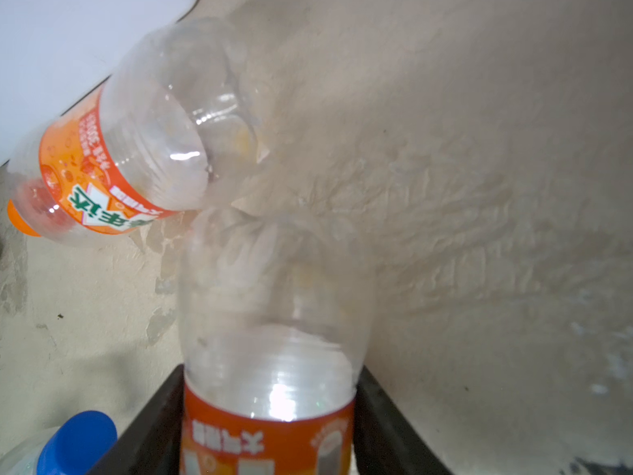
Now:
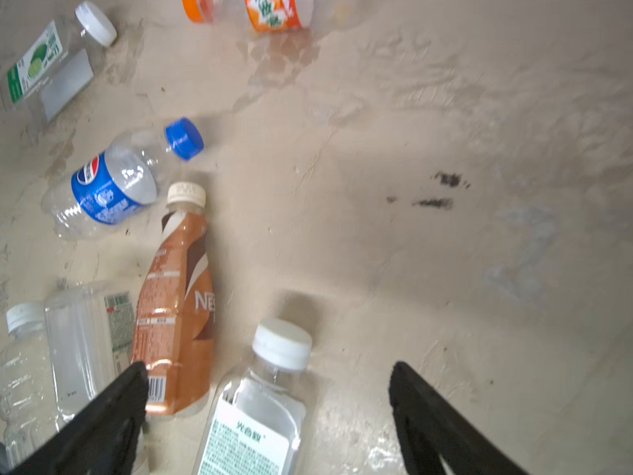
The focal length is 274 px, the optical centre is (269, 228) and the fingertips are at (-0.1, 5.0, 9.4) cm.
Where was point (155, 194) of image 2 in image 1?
out of view
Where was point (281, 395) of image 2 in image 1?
out of view
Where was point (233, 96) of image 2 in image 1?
[143, 315]
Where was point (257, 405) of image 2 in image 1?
out of view
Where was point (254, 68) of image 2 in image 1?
[158, 265]
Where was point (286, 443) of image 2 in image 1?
out of view
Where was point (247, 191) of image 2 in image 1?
out of view
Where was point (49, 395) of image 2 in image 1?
out of view
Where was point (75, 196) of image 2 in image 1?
out of view
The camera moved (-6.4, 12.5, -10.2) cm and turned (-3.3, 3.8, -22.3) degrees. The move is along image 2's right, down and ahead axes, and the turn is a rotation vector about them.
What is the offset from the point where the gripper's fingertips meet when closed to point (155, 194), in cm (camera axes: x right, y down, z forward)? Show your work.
Match in image 1: out of view, so can't triangulate
Depth by eye: about 25.1 cm
Right of the camera: about -10.4 cm
Down from the camera: about -2.9 cm
Offset = (right, down, depth) - fingertips = (-10.4, -2.9, 25.1) - (-0.1, 5.0, 9.4) = (-10.3, -7.9, 15.7) cm
Would the fingertips close on that exact spot? no
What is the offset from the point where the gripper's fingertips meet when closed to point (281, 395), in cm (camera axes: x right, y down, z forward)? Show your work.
Match in image 1: out of view, so can't triangulate
Depth by eye: about 18.2 cm
Right of the camera: about 0.8 cm
Down from the camera: about 10.4 cm
Offset = (right, down, depth) - fingertips = (0.8, 10.4, 18.2) - (-0.1, 5.0, 9.4) = (0.9, 5.4, 8.8) cm
Would the fingertips close on that exact spot? no
